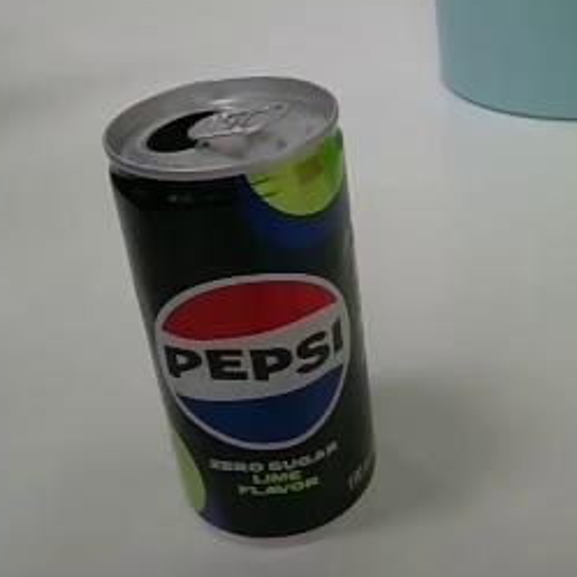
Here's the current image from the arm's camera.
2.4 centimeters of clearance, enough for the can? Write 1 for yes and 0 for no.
0
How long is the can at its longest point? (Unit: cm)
Approx. 10.9 centimeters
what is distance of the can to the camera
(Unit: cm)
Approx. 18.3 centimeters
